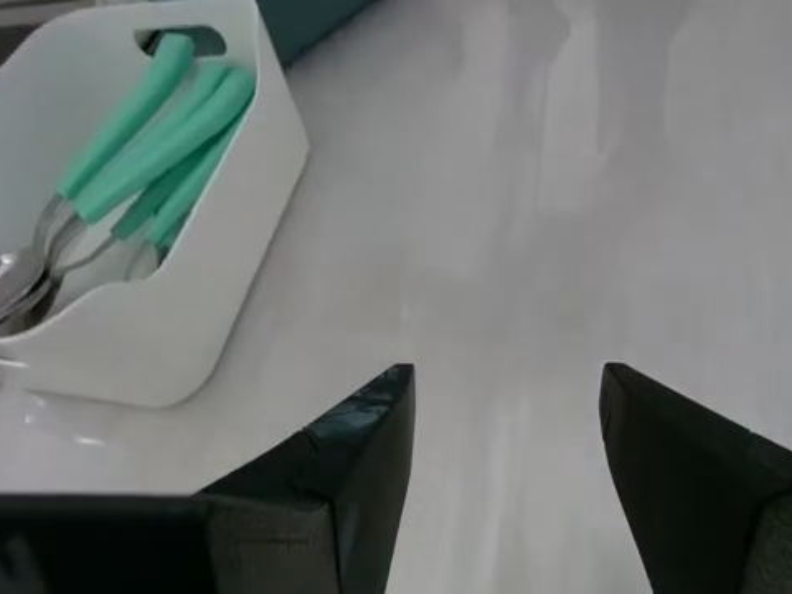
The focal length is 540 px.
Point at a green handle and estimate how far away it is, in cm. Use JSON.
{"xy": [139, 106], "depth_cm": 27.8}
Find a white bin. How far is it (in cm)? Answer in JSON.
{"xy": [127, 347], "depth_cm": 20.2}
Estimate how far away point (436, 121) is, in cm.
30.9
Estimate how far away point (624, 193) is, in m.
0.256
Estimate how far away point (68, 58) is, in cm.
28.8
